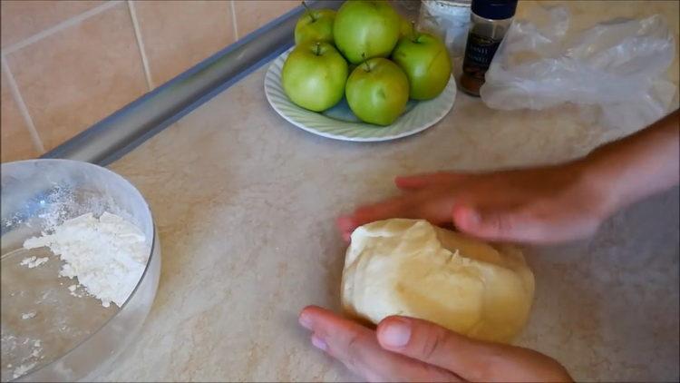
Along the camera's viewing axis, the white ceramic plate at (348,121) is 94.5 centimeters out.
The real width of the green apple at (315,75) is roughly 7.1 centimeters.
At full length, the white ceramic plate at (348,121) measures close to 18.4 centimeters.
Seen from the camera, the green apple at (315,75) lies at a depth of 90.9 centimeters.
